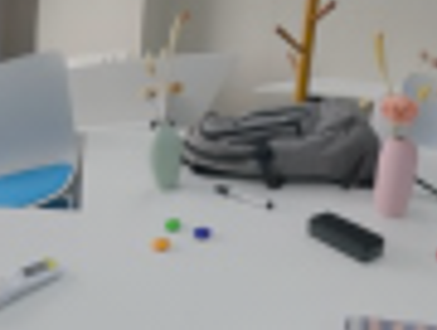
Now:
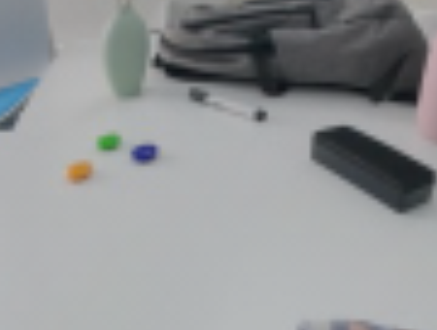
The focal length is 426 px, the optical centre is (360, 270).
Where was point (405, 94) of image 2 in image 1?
[366, 181]
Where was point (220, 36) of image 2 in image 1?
[234, 145]
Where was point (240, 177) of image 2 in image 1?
[267, 247]
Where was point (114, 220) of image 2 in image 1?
[197, 274]
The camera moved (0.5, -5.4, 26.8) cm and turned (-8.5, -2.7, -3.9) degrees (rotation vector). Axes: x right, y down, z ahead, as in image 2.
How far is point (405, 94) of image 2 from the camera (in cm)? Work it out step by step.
Match in image 1: (366, 181)
Lens distortion: too large to triangulate
Estimated depth ≈ 65.3 cm
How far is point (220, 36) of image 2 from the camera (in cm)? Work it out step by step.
Match in image 1: (234, 145)
Lens distortion: too large to triangulate
Estimated depth ≈ 55.6 cm
